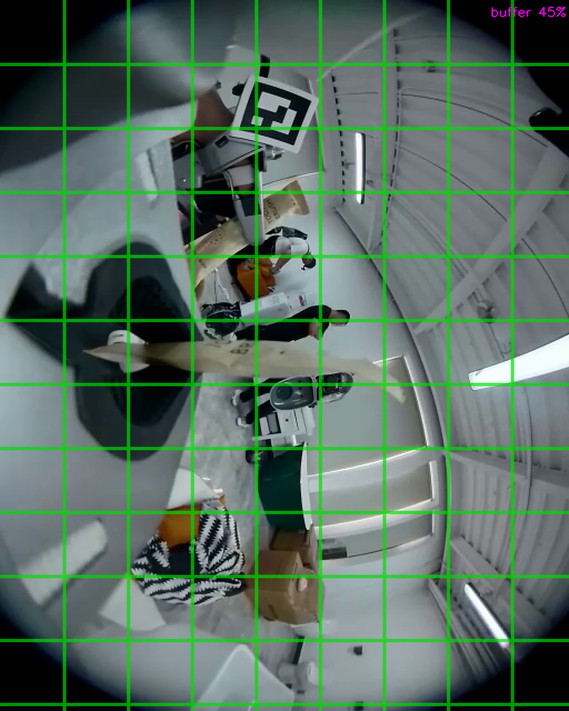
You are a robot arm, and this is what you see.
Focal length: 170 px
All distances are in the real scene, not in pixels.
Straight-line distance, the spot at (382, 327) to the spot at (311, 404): 2.06 metres.
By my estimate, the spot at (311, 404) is 1.61 metres from the camera.
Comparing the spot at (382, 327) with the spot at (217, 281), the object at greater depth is the spot at (382, 327).
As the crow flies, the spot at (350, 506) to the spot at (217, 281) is 4.11 metres.
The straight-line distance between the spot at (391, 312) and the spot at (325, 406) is 2.05 metres.
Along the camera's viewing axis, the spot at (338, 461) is 2.40 metres out.
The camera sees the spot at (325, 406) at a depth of 2.66 metres.
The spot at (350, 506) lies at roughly 2.11 metres from the camera.
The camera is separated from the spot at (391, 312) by 2.68 metres.
